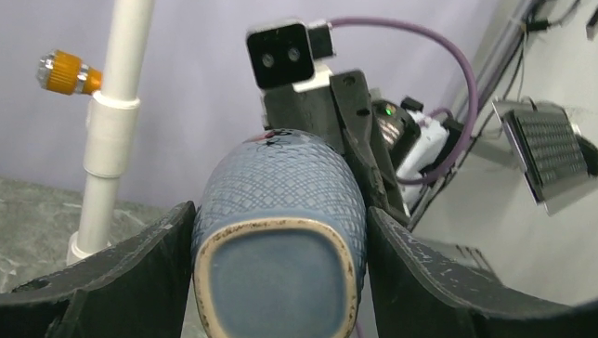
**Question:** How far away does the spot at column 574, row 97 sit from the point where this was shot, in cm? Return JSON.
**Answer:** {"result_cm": 96.5}

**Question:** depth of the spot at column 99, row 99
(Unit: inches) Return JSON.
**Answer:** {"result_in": 11.5}

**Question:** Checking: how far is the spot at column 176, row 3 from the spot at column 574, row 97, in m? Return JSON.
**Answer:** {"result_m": 0.934}

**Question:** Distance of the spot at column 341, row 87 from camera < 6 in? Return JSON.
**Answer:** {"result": false}

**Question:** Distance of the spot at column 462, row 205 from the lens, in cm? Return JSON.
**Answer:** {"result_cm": 106.9}

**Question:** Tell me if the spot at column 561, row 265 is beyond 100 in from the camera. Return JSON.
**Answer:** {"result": false}

